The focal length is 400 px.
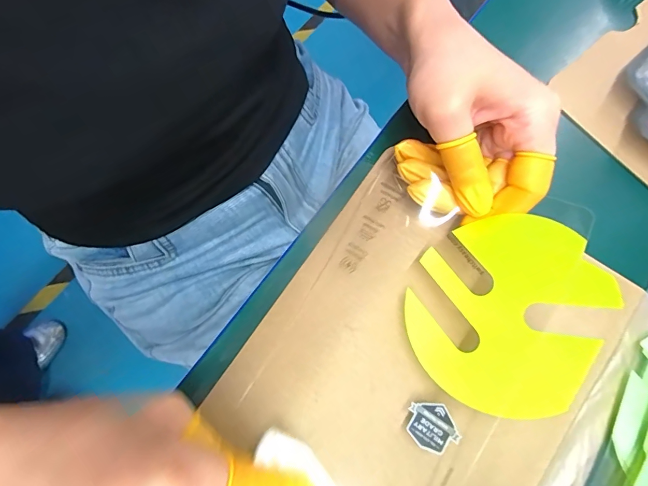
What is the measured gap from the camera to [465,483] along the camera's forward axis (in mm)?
196

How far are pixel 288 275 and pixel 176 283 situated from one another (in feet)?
0.596

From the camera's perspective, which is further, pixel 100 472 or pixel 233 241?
pixel 233 241

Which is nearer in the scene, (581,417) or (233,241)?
(581,417)

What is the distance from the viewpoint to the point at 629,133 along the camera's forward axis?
0.826ft

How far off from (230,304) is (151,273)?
3.02 inches

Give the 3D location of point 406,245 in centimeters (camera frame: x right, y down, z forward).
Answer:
(5.0, 0.1, 23.7)

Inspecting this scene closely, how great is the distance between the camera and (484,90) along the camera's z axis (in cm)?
19.2

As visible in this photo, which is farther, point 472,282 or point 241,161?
point 241,161

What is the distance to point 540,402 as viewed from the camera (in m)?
0.173

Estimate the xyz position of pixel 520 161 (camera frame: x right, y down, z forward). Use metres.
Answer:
(0.100, -0.041, 0.197)

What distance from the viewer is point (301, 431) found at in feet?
0.676

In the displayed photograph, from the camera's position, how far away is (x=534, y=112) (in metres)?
0.188

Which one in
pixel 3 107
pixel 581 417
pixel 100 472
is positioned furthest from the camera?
pixel 581 417

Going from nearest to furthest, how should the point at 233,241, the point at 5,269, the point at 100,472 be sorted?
1. the point at 100,472
2. the point at 233,241
3. the point at 5,269

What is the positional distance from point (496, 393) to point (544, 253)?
0.070 meters

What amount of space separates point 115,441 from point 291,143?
266 millimetres

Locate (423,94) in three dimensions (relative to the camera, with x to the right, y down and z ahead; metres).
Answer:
(0.051, -0.075, 0.198)

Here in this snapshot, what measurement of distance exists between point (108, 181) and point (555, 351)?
0.854 feet

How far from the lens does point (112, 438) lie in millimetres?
154

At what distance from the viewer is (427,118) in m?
0.200

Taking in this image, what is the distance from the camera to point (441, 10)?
22.4 cm

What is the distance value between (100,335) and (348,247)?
928 mm
